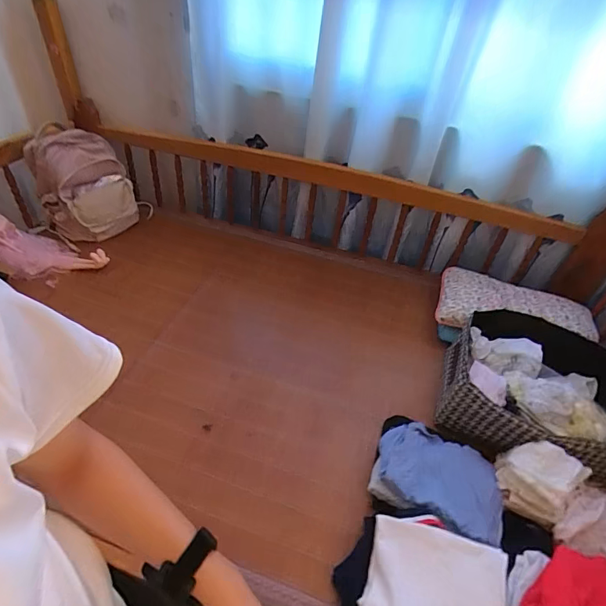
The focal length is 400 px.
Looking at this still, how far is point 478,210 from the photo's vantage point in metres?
1.328

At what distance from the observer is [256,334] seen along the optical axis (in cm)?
124.4

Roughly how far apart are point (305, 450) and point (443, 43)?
1170 mm

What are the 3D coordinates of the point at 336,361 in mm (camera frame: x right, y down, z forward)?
(104, 178, 1215)

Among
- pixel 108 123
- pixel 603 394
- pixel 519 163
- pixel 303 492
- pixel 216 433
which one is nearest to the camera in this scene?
pixel 303 492

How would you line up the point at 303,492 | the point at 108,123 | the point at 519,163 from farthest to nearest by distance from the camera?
the point at 108,123 → the point at 519,163 → the point at 303,492

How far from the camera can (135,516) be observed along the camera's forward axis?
0.367 m

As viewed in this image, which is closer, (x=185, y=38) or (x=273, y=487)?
(x=273, y=487)

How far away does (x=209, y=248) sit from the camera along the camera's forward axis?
4.828ft

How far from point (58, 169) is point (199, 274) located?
0.557m

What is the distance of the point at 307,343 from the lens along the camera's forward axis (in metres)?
1.247

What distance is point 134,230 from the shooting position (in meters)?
1.566

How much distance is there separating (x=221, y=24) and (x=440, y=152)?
76.2 centimetres

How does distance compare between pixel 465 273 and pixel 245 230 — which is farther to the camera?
pixel 245 230

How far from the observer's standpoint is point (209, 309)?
1289 mm

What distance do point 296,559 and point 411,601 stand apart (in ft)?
0.769

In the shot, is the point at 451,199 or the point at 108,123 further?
the point at 108,123

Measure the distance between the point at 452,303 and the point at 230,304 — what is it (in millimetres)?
710

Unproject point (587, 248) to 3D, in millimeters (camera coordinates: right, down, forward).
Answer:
(927, -177, 1294)

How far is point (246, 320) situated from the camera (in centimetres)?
128.7

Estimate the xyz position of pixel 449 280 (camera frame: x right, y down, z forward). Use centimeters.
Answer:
(49.2, -7.7, 133.4)

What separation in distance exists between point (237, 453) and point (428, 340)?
2.276ft

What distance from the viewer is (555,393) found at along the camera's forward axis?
0.985 meters
